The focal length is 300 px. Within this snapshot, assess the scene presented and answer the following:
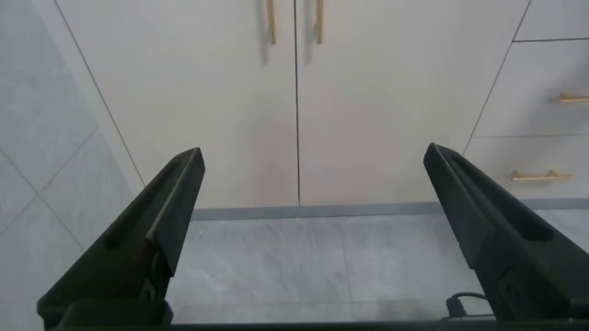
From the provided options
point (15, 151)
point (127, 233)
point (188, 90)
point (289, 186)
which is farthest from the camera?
point (289, 186)

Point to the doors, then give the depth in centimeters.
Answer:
[290, 83], 59.5 centimeters

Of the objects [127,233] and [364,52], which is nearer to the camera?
[127,233]

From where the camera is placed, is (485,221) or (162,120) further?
(162,120)

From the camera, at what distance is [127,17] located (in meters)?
0.504

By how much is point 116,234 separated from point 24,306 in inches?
22.30

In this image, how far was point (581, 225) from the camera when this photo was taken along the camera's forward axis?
908 millimetres

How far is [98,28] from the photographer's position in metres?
0.513

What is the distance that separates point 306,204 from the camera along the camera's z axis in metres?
0.852

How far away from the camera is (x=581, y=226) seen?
0.905 meters

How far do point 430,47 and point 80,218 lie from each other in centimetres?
74.9

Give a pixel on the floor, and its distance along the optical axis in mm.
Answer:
(304, 267), 836 mm

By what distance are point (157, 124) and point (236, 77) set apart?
0.693 feet

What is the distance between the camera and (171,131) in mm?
660

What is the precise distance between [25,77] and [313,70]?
48.0 cm

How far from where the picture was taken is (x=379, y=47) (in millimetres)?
552

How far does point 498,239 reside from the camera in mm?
82

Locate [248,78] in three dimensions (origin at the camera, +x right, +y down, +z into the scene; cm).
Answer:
(-8.9, -17.8, 58.6)

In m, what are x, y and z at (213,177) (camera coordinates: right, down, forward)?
(-0.202, 0.022, 0.763)
